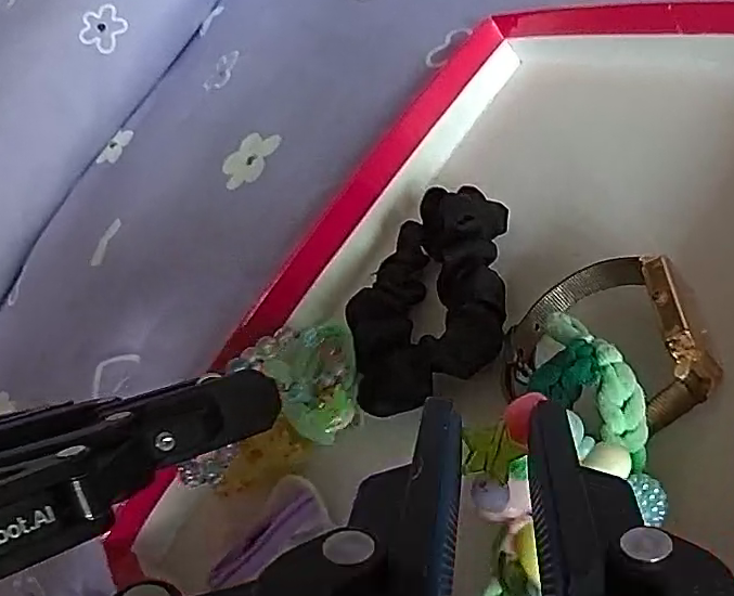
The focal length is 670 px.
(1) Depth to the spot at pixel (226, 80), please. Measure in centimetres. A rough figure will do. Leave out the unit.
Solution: 49
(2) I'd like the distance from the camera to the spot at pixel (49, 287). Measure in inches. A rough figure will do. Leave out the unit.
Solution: 19
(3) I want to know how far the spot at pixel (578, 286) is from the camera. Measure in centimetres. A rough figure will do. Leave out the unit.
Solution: 19
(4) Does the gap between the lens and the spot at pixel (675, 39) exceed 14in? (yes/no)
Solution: No
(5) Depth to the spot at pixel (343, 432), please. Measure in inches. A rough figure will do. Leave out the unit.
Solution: 9
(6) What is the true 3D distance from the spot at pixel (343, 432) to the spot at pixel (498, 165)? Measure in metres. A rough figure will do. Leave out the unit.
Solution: 0.12
